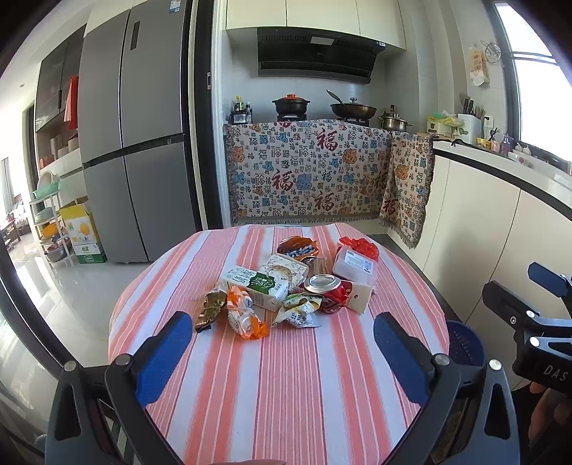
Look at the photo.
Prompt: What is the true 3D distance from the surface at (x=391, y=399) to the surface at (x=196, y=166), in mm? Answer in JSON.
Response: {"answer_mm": 1155}

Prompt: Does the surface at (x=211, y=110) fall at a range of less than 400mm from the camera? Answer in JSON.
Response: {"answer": false}

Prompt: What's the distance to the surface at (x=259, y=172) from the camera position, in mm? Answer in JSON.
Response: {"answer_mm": 1098}

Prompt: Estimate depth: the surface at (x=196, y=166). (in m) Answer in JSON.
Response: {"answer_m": 0.997}

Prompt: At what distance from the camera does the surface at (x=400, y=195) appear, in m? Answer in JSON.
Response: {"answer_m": 1.068}

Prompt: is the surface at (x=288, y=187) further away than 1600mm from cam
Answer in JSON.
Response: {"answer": false}

